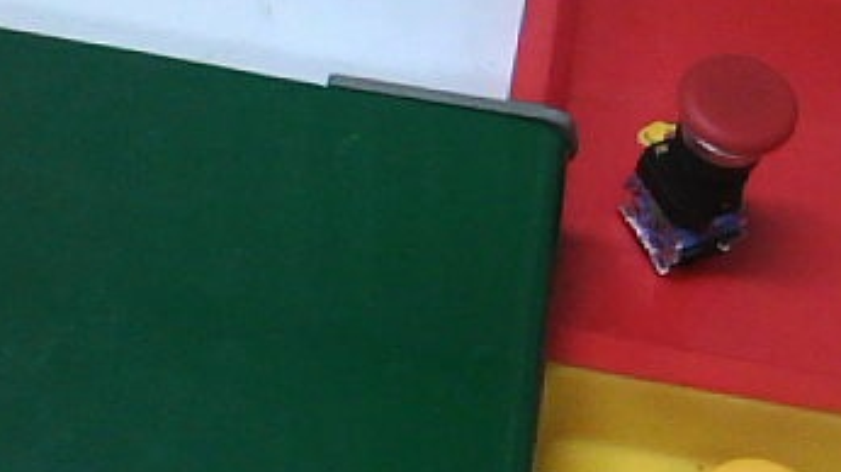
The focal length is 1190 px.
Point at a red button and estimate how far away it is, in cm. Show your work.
Location: (735, 98)
Edge pixels: (679, 107), (796, 107)
Span in pixels = 796 - 679 = 117 px
Real span ≈ 3.6 cm
Distance from the camera = focal length * real span / span in pixels = 1190 * 3.6 / 117 = 36.6 cm
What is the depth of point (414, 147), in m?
0.365
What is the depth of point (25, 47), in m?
0.370
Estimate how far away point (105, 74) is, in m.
0.368
